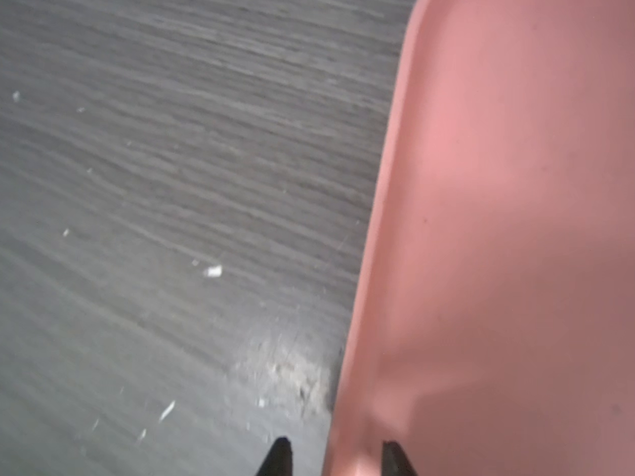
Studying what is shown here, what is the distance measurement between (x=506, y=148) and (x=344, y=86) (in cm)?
4.9

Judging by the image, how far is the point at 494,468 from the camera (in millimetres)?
90

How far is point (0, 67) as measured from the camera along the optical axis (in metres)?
0.15

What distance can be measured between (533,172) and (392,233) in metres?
0.04

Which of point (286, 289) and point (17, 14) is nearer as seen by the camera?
point (286, 289)

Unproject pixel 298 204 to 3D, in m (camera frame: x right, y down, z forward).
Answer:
(-0.006, -0.010, 0.111)

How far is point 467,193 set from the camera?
9.1 centimetres

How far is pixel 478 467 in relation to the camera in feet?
0.30

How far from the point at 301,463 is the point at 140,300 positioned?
0.08 m

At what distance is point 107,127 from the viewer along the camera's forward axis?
0.449 feet

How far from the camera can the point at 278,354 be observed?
11.5cm

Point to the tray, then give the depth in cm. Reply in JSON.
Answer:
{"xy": [610, 272], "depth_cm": 8.1}

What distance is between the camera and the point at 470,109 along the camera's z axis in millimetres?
91

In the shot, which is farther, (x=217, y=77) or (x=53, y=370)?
(x=53, y=370)

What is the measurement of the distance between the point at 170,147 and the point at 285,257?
5.7cm

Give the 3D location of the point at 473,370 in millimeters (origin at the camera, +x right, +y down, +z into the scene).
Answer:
(44, 35, 91)

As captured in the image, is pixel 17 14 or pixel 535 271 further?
pixel 17 14

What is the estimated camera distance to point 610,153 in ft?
0.27
